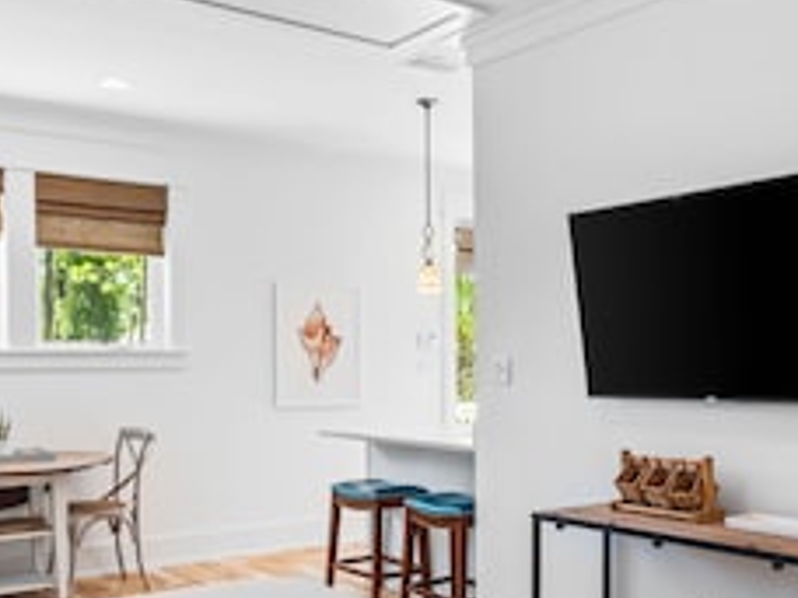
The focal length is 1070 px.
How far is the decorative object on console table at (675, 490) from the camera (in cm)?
343.4
